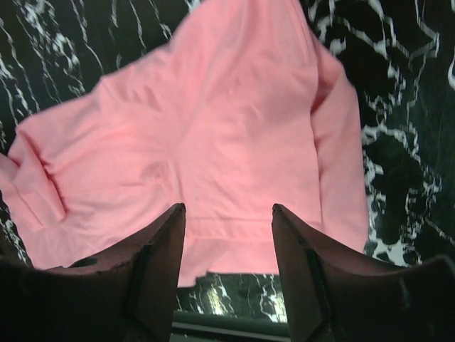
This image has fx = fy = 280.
Counting only the direction the gripper points, the pink cloth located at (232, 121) is ahead of the jaw tips by 13.7 centimeters.
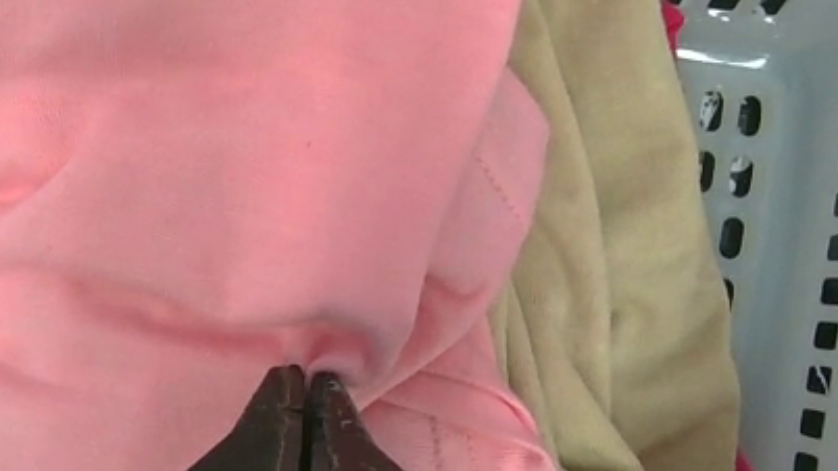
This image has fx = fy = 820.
Counting only the direction the gripper points, the pink cloth located at (71, 115) is ahead of the jaw tips by 4.0 centimeters.
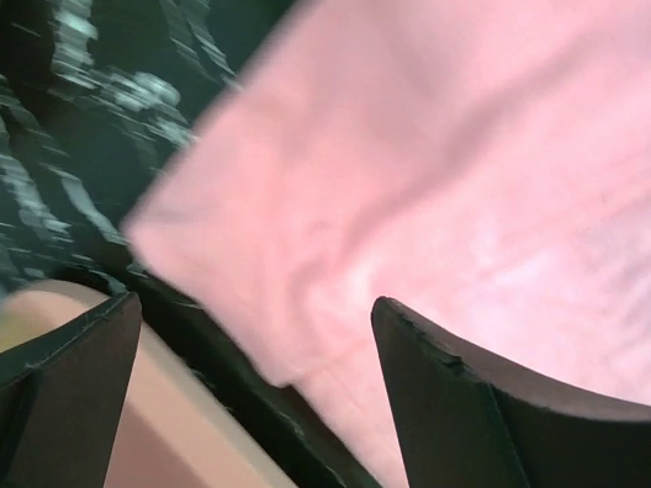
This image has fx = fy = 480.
Counting only the direction the gripper points, the pink cloth located at (434, 146) is ahead of the jaw tips by 7.6 centimeters.
